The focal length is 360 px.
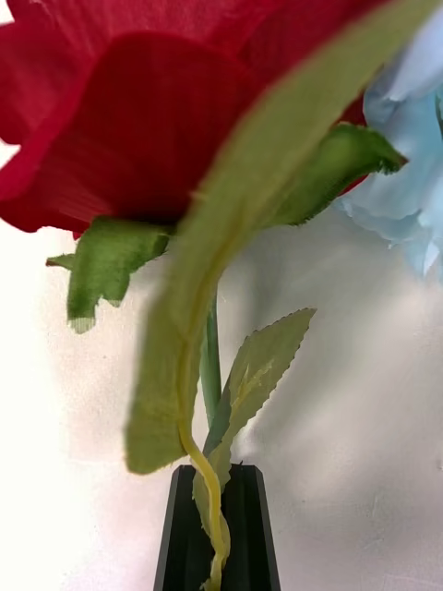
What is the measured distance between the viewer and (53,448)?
0.459 ft

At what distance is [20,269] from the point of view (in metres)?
0.140

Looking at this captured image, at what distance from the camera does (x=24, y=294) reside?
0.140m

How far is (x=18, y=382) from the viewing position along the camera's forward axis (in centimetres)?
14.1

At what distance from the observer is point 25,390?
0.461 ft
